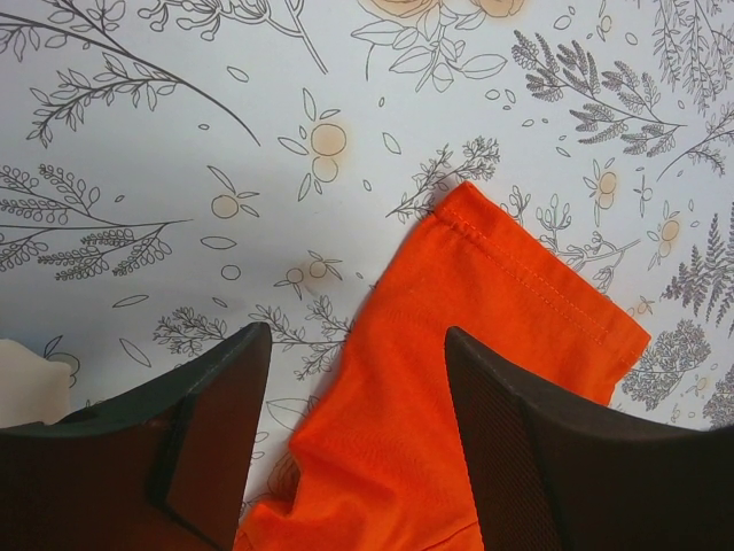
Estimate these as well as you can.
measured fingertip distance to the orange cloth @ (383, 487): 10 cm
